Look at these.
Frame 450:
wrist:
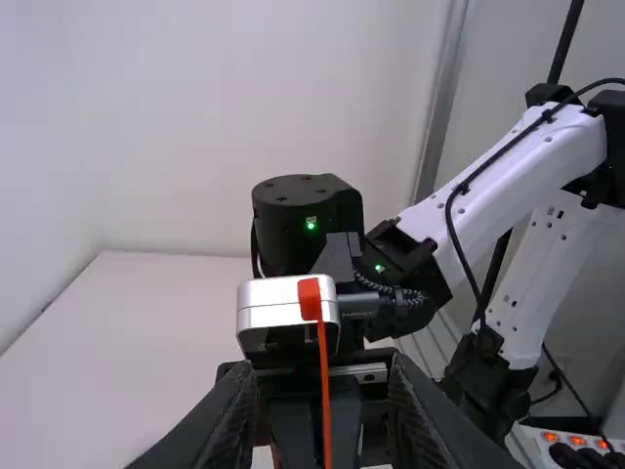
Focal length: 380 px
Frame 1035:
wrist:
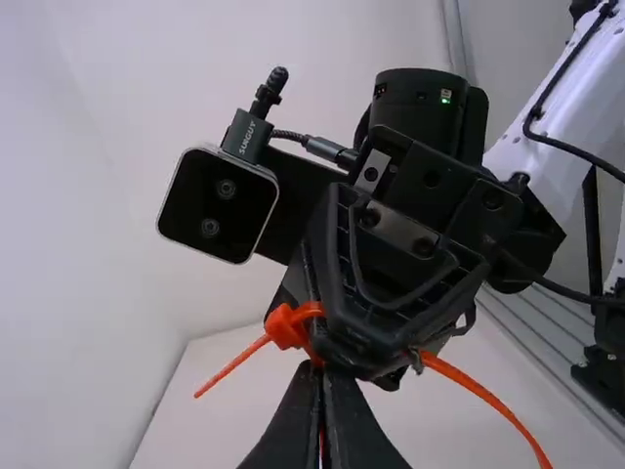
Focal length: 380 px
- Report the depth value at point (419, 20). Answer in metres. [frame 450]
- 0.792 metres.
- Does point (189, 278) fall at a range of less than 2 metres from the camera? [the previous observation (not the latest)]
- Yes.
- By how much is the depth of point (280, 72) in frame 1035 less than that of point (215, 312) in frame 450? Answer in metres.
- 0.620 metres.
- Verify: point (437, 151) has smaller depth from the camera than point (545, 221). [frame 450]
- No.
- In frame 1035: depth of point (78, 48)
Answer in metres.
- 0.755 metres.
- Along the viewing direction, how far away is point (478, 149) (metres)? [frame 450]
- 0.817 metres.
